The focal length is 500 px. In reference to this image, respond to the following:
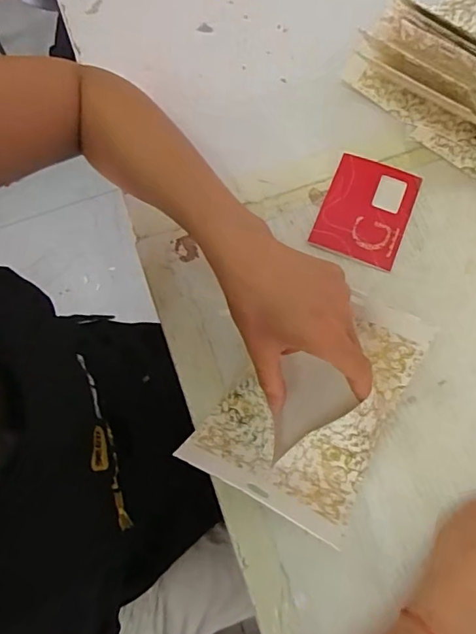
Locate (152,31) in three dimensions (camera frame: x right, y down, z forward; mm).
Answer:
(-96, -319, 554)

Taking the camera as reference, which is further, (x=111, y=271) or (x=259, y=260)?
(x=111, y=271)

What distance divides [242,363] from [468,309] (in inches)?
8.00

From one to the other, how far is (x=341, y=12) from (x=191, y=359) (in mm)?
416

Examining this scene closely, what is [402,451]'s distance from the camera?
1.332 ft

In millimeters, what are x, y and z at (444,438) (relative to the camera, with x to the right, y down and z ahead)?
(169, 99, 405)

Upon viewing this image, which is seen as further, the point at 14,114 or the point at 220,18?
the point at 220,18

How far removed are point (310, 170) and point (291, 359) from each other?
0.651ft

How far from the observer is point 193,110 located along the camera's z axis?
0.522 m

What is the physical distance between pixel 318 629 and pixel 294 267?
0.264 meters

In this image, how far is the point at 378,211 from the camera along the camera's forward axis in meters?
0.463

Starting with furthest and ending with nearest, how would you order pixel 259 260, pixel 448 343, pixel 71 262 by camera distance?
pixel 71 262 → pixel 448 343 → pixel 259 260

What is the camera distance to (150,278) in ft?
1.499

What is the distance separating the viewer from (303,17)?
1.808 ft

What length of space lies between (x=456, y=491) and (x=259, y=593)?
0.171 m

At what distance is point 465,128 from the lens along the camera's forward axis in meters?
0.483

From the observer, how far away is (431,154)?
1.592 feet

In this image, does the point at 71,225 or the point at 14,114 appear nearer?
the point at 14,114

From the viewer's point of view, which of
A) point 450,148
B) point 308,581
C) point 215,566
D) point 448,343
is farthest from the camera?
point 215,566

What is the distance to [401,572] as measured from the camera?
1.224 ft

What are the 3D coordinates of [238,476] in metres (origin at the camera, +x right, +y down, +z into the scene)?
(0.001, 0.111, 0.348)

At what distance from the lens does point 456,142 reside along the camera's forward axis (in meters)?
0.482

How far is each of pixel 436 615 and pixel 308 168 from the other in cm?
38.3
